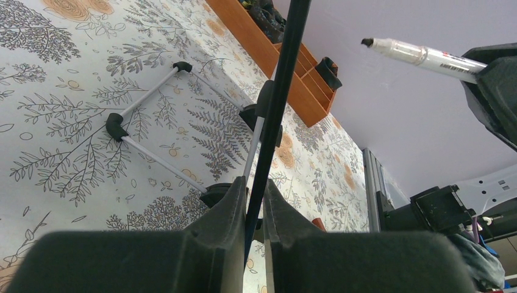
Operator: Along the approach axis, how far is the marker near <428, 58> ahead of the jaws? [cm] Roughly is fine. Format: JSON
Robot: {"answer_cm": 3}
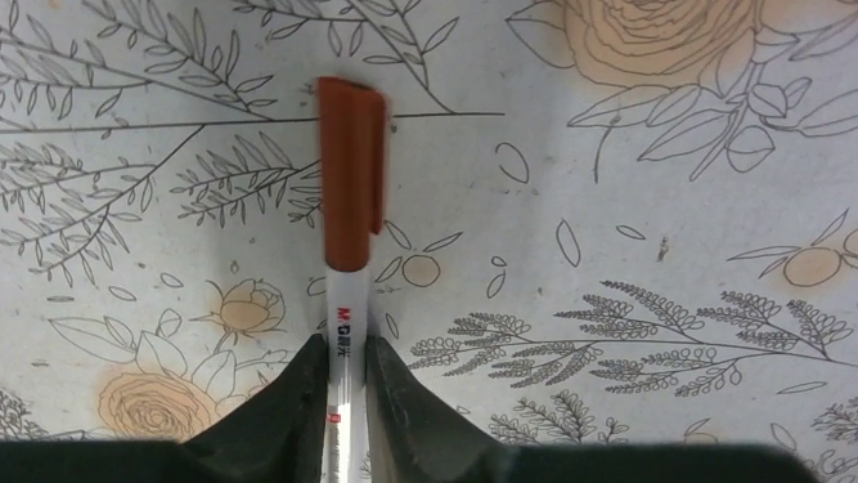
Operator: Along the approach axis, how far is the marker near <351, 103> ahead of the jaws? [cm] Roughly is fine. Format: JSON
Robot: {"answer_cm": 2}
